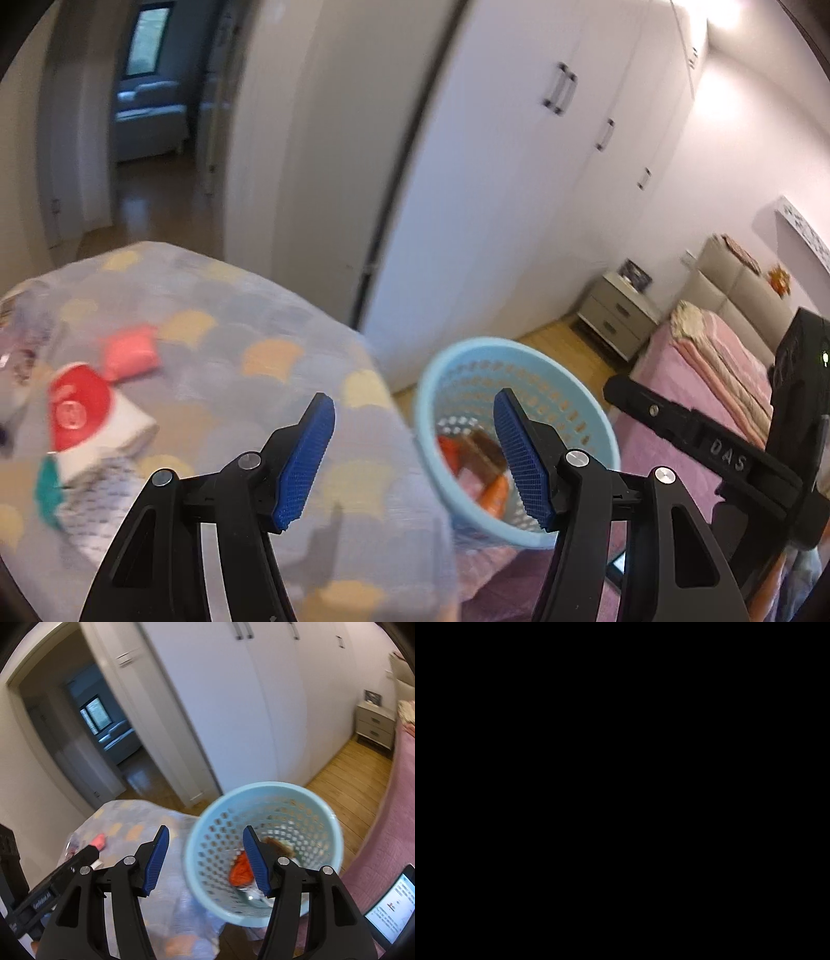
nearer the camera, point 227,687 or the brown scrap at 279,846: the brown scrap at 279,846
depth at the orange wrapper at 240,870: 36.6 cm
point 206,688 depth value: 45.5 cm
